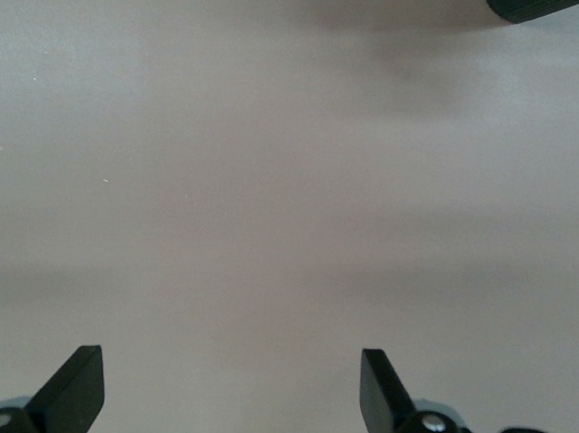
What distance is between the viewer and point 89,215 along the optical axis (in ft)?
1.778

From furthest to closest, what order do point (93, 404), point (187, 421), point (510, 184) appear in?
point (187, 421)
point (510, 184)
point (93, 404)

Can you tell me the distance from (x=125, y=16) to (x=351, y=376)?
0.550m

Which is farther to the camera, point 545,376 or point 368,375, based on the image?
point 545,376

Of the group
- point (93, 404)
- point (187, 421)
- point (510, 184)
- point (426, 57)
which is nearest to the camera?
point (93, 404)

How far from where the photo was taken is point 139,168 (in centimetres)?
53.3

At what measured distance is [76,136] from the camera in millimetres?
518

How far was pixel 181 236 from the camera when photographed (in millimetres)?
558

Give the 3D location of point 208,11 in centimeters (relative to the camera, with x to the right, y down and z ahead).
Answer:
(-9.5, -23.9, 49.8)

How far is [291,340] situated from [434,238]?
0.768 feet

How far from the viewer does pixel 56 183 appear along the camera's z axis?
1.735ft

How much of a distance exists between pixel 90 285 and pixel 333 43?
1.420 ft

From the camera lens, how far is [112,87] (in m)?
0.509

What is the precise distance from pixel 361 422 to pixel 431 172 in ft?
1.204

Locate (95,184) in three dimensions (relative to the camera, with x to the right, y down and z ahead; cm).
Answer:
(-24.2, -4.0, 53.3)

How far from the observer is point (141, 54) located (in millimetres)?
503

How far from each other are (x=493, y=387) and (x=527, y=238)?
221 mm

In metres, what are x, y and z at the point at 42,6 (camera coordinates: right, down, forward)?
(-0.286, -0.244, 0.481)

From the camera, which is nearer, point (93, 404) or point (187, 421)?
point (93, 404)

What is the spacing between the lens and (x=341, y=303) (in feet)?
1.959

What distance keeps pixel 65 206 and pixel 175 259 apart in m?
0.153

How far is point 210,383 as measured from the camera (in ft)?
2.000

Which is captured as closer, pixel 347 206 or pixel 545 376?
pixel 347 206
